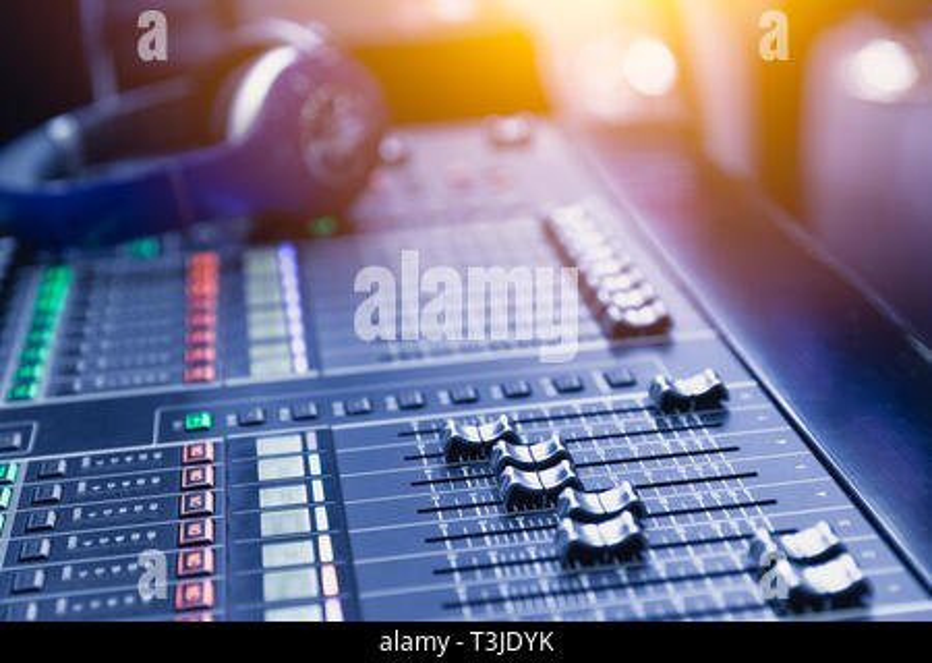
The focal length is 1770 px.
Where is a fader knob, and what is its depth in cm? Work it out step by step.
Position in the image: (688, 392)
Opposite edges: (651, 394), (727, 390)
Size in pixels = √((727 − 651)² + (394 − 390)²) = 76 px
True size ≈ 2.3 cm
Distance = focal length × true size / size in pixels = 1770 × 2.3 / 76 = 53.6 cm
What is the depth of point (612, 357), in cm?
56.8
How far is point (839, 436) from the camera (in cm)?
51.3
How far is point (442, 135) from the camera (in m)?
0.787
